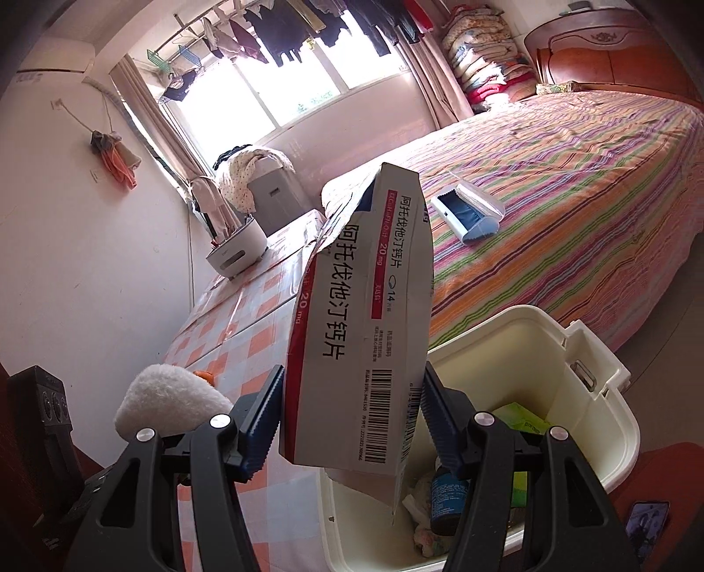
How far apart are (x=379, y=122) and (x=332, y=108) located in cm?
48.9

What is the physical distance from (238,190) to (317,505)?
216.6 centimetres

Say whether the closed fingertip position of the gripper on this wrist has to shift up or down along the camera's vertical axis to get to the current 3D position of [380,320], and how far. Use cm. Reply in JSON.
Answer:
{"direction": "up", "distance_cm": 2.8}

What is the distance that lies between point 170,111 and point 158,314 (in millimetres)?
2274

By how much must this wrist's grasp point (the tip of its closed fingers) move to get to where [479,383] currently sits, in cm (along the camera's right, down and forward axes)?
(11.8, 4.1, 9.6)

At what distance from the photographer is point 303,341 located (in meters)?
0.101

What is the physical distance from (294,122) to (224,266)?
7.001 feet

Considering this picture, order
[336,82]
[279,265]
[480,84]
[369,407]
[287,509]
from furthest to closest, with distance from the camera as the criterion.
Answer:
1. [336,82]
2. [480,84]
3. [279,265]
4. [287,509]
5. [369,407]

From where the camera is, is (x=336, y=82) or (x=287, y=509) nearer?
(x=287, y=509)

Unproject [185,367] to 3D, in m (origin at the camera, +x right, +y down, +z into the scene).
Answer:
(-0.377, 0.153, 0.514)

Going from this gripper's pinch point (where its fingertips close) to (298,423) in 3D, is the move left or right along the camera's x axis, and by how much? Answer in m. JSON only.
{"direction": "left", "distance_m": 0.021}

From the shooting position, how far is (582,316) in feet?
0.957

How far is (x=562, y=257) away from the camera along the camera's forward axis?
0.254m

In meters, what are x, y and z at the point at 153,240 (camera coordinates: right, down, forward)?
(-0.984, -0.291, 1.052)

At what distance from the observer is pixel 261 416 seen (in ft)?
0.267

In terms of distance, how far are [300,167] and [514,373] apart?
2695mm

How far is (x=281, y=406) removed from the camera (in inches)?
3.92

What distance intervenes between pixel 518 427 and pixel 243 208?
218.9cm

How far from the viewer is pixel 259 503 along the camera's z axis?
18.0cm

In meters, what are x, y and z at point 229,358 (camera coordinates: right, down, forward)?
(-0.209, 0.101, 0.422)

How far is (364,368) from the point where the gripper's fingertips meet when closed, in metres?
0.034

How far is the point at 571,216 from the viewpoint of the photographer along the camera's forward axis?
25.2 cm

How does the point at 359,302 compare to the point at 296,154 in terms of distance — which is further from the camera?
the point at 296,154

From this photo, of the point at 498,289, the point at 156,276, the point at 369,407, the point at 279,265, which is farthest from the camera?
the point at 156,276

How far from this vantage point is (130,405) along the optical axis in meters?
0.131

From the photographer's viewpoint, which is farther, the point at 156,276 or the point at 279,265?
the point at 156,276

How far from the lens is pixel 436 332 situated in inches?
10.74
